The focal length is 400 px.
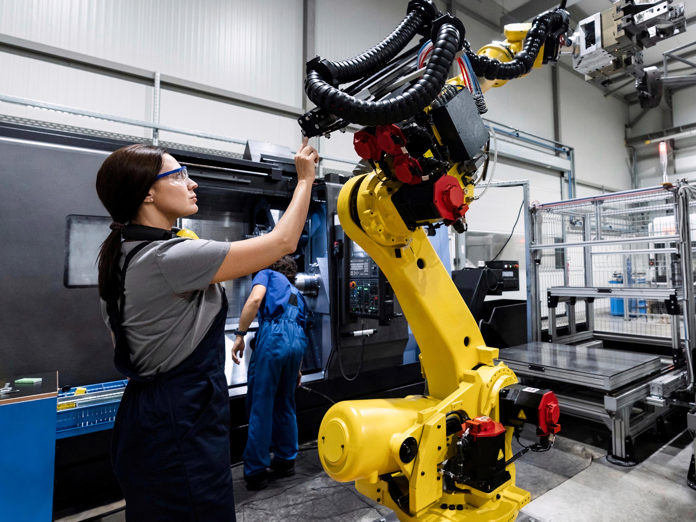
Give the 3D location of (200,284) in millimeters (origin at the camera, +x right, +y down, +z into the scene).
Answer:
(-388, 61, 1071)

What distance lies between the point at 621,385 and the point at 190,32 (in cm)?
584

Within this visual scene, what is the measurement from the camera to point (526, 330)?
180 inches

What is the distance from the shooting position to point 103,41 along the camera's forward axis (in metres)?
4.53

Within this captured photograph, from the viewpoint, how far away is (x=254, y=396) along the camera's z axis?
2813 mm

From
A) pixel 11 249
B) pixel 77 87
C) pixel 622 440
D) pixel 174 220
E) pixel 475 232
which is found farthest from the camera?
pixel 475 232

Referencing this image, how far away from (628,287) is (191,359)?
150 inches

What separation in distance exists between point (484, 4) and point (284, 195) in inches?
283

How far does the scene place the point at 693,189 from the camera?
3.33 metres

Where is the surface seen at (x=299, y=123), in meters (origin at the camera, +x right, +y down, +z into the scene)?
(-0.17, -0.49, 1.45)

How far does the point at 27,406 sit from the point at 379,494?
1.58 metres

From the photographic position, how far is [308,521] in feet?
7.70

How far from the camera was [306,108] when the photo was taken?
5.96 meters

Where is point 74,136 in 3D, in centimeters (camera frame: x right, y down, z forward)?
(-175, -80, 263)

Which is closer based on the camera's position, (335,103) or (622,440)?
(335,103)

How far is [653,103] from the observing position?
325 centimetres

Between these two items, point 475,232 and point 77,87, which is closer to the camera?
point 77,87

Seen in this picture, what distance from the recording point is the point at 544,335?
14.2 ft

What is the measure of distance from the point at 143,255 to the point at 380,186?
0.97m

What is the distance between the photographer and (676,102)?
1131 cm

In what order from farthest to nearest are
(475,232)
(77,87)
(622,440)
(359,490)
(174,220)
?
1. (475,232)
2. (77,87)
3. (622,440)
4. (359,490)
5. (174,220)

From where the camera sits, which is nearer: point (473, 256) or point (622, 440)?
point (622, 440)

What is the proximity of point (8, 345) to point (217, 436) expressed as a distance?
1.96 metres
